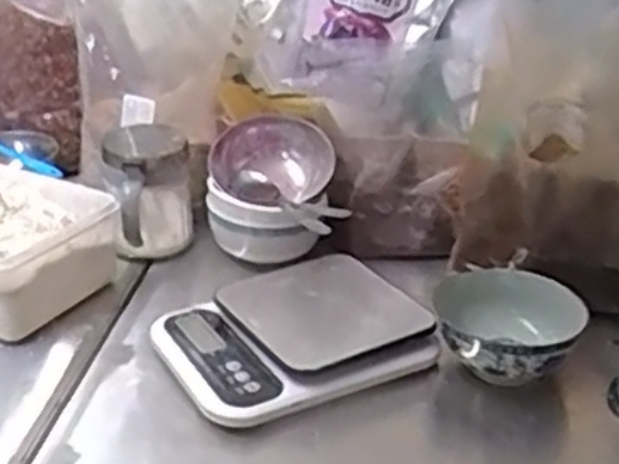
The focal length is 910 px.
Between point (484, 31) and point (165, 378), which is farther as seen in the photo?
point (484, 31)

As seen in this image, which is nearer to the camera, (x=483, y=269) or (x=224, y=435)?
(x=224, y=435)

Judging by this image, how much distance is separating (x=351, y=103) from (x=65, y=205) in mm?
289

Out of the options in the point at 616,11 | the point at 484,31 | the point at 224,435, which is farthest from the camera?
the point at 484,31

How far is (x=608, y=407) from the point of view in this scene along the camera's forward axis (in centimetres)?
67.7

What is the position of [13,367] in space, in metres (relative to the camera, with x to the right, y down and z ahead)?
(-0.236, 0.108, 0.720)

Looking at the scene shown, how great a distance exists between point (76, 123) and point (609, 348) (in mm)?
598

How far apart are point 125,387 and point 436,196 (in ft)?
1.19

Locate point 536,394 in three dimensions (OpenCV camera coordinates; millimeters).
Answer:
(171, 122, 698)

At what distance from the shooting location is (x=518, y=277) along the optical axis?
741 mm

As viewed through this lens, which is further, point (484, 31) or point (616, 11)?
point (484, 31)

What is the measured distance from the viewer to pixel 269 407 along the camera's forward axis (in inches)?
25.42

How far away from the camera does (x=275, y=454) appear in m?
0.63

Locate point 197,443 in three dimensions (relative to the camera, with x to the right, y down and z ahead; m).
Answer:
(-0.078, 0.147, 0.636)

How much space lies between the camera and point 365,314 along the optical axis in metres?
0.73

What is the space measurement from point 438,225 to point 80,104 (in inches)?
16.43

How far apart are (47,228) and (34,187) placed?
0.266ft

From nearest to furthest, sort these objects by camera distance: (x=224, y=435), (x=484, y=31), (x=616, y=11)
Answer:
(x=224, y=435)
(x=616, y=11)
(x=484, y=31)

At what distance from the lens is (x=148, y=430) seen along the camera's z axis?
645mm

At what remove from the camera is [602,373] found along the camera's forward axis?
27.60 inches

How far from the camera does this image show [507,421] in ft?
2.22

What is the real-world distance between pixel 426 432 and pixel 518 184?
0.732ft

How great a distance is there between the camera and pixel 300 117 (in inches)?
34.24
